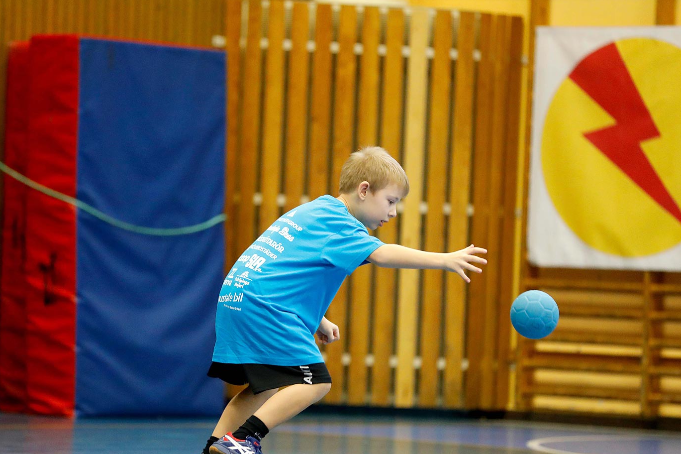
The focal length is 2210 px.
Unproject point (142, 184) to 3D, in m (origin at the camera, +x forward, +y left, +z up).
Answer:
(15.90, 1.43, 0.30)

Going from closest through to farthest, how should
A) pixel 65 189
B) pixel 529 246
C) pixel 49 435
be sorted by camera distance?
pixel 49 435
pixel 65 189
pixel 529 246

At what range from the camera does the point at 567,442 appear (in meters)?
14.9

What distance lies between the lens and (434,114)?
1778 cm

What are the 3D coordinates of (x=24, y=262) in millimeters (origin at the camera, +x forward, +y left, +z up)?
(15797, 2257, -251)

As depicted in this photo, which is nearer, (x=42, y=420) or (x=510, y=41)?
(x=42, y=420)

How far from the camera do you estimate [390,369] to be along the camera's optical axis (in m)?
17.7

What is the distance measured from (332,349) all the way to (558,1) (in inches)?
144

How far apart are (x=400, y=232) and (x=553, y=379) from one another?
1929mm

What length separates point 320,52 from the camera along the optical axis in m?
17.4

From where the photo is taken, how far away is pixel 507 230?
59.8 feet

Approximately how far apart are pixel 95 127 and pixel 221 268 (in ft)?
5.25

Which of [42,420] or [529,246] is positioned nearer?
[42,420]

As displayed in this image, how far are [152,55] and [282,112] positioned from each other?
75.6 inches

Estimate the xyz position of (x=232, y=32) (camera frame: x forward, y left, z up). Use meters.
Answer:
(17.38, 0.85, 1.52)

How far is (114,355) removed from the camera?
1553cm

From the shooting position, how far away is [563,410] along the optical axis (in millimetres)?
18068

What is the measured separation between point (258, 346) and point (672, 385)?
9494mm

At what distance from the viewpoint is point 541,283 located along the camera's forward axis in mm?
18217

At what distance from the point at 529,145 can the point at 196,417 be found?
4057 mm

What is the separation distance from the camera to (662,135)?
17.4 metres

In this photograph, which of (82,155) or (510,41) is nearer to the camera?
(82,155)

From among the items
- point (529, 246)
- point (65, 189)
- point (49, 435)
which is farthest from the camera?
point (529, 246)
